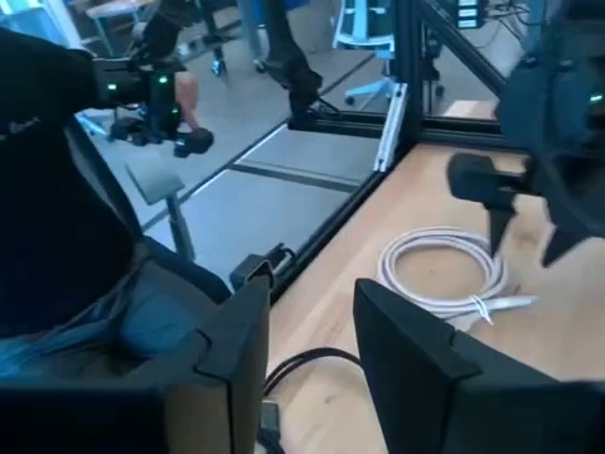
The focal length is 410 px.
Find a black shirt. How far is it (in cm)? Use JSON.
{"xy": [5, 228], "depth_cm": 70.9}
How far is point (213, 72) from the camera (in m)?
4.444
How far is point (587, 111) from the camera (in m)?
0.270
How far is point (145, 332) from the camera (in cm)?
84.6
